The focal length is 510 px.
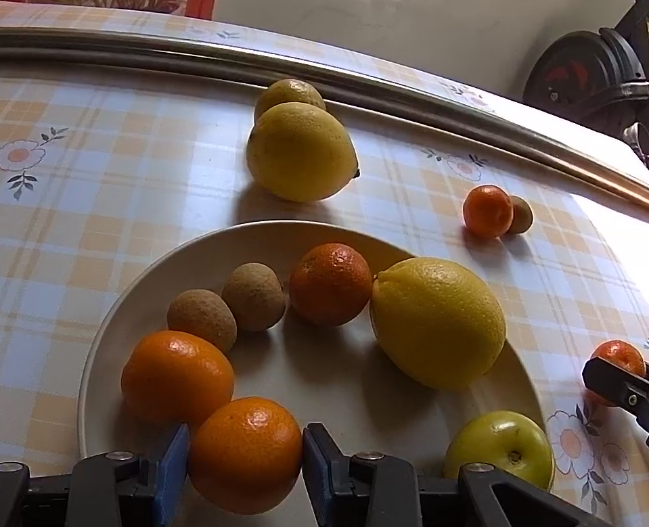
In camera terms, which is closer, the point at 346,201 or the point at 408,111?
the point at 346,201

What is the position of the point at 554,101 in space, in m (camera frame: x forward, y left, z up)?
(1.315, -0.679, 0.477)

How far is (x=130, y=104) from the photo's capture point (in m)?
0.32

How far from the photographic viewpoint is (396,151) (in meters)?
0.38

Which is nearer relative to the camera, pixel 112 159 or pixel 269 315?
pixel 269 315

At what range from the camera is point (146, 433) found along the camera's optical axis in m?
0.17

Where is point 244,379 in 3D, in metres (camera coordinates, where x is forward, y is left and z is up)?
(0.203, 0.032, -0.048)

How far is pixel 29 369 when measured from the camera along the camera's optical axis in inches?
6.95

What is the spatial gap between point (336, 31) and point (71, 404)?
1.46m

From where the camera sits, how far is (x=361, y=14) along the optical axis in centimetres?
138.0

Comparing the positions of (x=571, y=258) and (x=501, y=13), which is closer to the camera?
(x=571, y=258)

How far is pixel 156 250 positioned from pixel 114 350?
0.08 meters

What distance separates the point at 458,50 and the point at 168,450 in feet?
5.34

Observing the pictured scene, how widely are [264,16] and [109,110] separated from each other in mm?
1192

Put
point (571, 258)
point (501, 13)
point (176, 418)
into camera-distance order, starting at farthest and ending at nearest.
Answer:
point (501, 13), point (571, 258), point (176, 418)

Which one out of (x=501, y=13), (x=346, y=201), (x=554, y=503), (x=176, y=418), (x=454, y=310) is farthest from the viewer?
(x=501, y=13)

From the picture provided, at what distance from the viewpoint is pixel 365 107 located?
0.40 metres

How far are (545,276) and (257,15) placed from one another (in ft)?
4.16

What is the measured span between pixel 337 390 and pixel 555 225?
27.3 centimetres

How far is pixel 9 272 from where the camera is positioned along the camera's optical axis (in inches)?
7.97

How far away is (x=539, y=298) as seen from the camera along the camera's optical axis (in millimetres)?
317

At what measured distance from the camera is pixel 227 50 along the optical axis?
35.6 centimetres

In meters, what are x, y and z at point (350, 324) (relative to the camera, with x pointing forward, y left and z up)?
(0.240, -0.013, -0.029)
